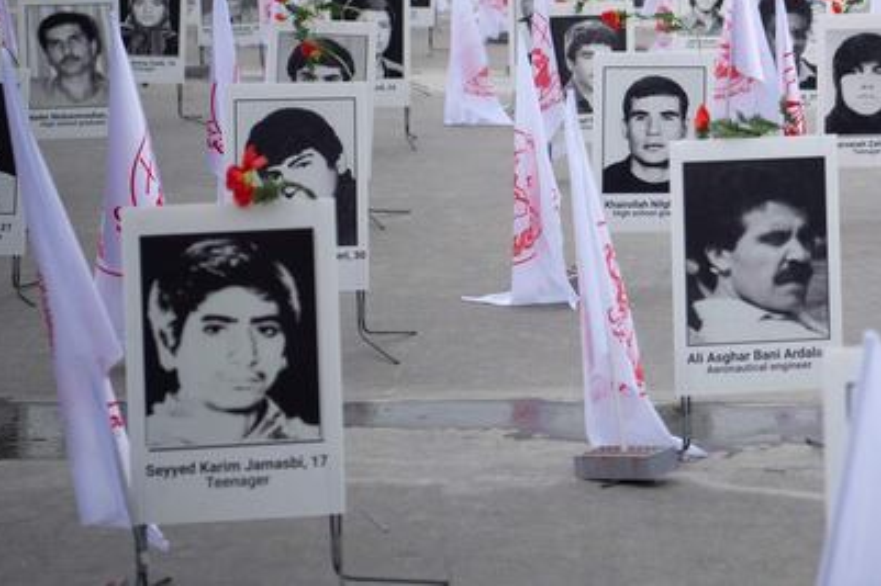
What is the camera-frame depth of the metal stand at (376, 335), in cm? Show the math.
Edges: (357, 290), (414, 337)
True span across the line of sight ≈ 30.2 cm
Span in pixels = sqrt((414 - 357)^2 + (337 - 290)^2) = 74 px
Focal length ≈ 2560 px
Depth = focal length * true span / span in pixels = 2560 * 30.2 / 74 = 1044.8 cm
